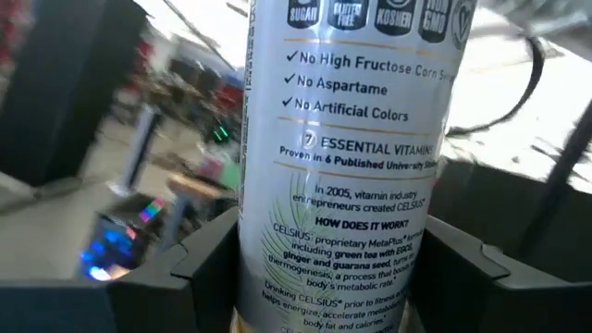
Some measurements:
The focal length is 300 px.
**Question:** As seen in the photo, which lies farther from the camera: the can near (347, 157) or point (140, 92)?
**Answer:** Point (140, 92).

